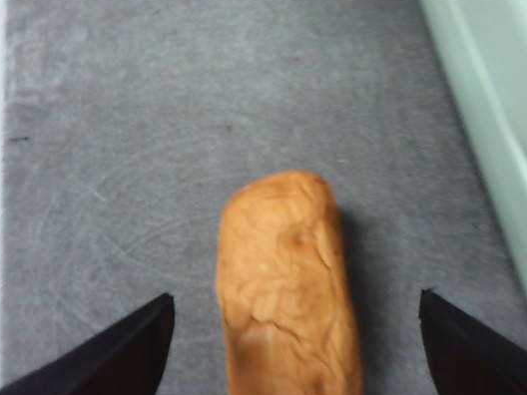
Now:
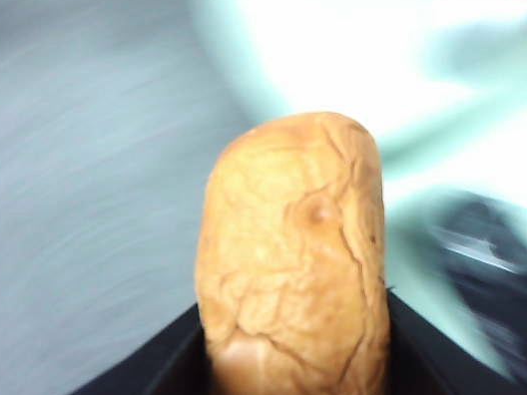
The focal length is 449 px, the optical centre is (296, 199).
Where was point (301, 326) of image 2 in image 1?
moved
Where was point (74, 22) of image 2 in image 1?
out of view
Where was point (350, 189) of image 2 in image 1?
moved
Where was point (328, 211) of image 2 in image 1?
moved
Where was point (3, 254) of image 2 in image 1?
[93, 145]
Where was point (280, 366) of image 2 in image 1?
moved
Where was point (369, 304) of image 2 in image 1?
moved
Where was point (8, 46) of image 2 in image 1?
out of view
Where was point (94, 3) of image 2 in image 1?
out of view
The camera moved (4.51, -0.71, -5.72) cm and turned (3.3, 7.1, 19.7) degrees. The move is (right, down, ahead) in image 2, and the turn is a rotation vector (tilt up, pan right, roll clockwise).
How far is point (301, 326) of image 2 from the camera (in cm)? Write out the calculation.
In image 1: it moved, so can't triangulate
Depth by eye ≈ 8.9 cm
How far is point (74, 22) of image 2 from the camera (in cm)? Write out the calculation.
In image 1: out of view, so can't triangulate
Depth by eye ≈ 33.0 cm
